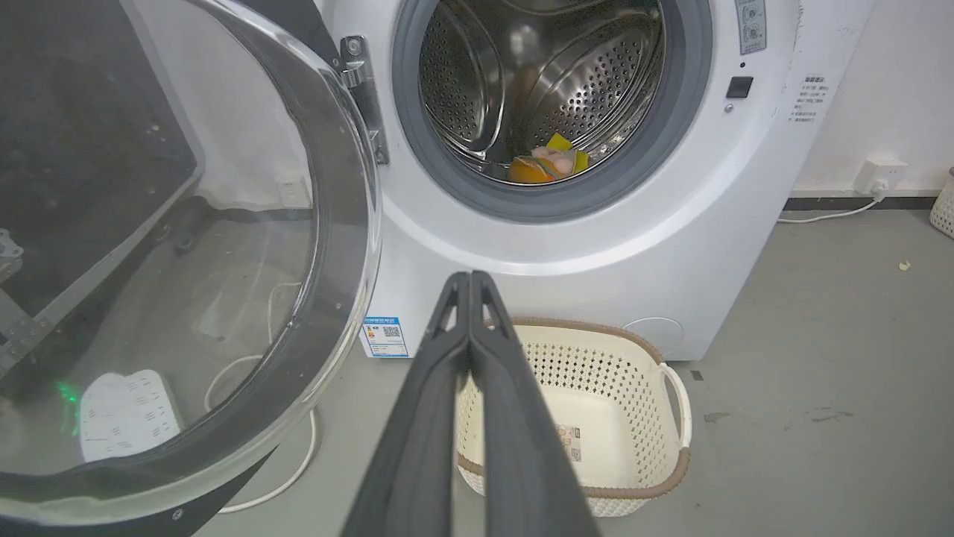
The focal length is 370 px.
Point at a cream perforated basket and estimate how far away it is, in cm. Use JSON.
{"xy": [601, 370], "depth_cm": 60.3}
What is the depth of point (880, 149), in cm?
94.1
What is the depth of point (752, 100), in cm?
39.3
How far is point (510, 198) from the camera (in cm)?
50.8
